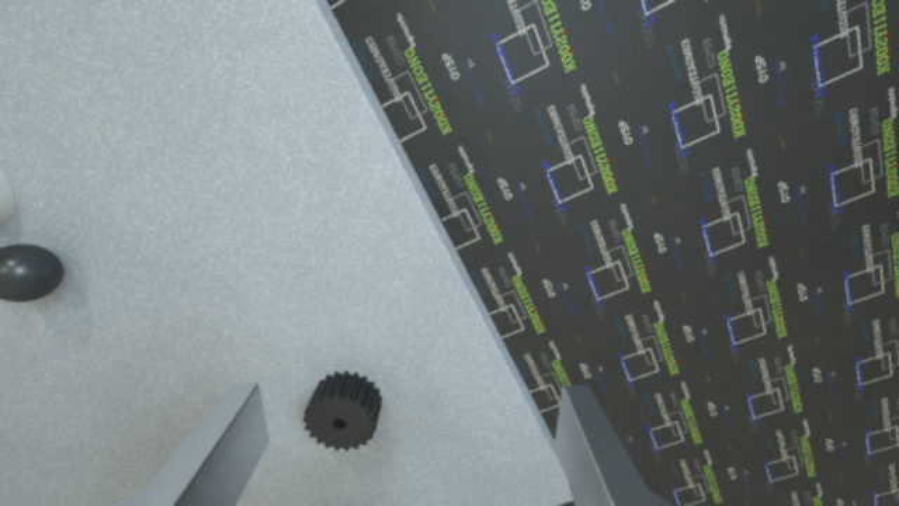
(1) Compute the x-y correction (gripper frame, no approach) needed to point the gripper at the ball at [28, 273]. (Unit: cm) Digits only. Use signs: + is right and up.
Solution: -21.2, +0.3
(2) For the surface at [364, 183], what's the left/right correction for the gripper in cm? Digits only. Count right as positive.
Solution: -3.4
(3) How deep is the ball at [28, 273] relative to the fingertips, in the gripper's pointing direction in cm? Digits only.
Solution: 10.0
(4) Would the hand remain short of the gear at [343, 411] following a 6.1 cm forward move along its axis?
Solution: Yes.
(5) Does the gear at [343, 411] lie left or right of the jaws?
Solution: left
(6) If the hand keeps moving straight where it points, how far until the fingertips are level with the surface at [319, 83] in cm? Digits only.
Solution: 11.9
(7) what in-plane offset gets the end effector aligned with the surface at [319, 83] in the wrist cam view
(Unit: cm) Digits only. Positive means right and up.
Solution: -5.3, +9.7
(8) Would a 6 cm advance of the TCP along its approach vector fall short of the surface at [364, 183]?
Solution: Yes.
